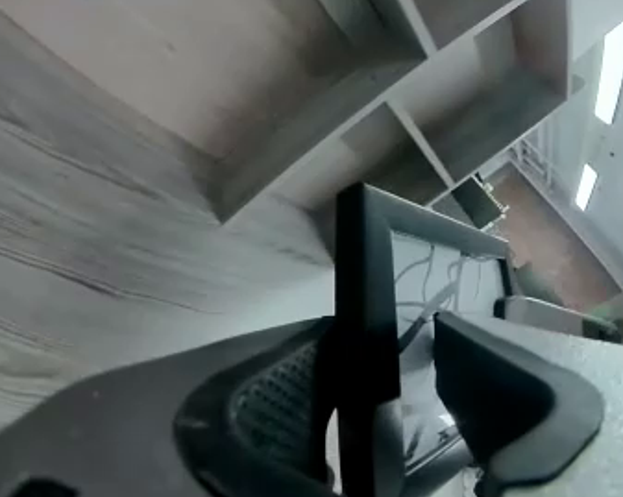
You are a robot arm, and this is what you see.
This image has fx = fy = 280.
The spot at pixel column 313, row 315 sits 41.5 centimeters from the camera.
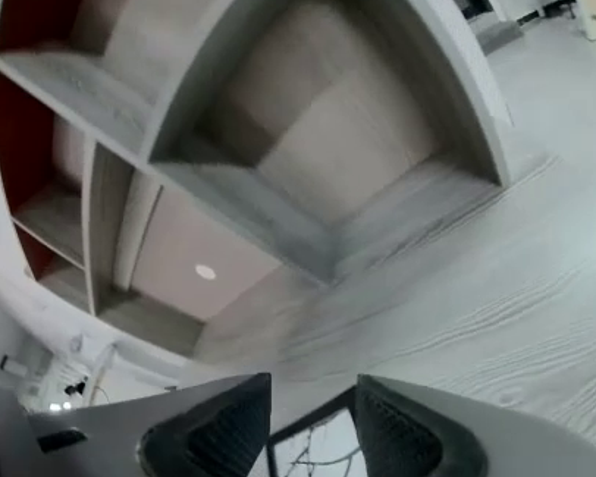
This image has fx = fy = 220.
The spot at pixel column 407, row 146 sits 27.8 centimeters from the camera.
